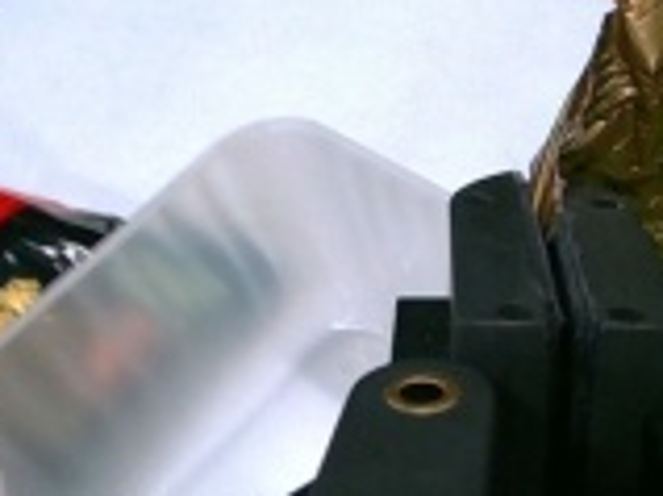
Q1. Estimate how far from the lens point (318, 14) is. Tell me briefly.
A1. Measured from the camera, point (318, 14) is 46.3 cm away.

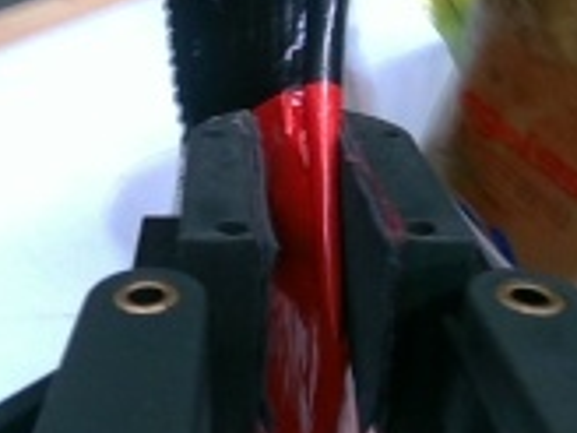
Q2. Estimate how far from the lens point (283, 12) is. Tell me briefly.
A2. Measured from the camera, point (283, 12) is 12.7 cm away.

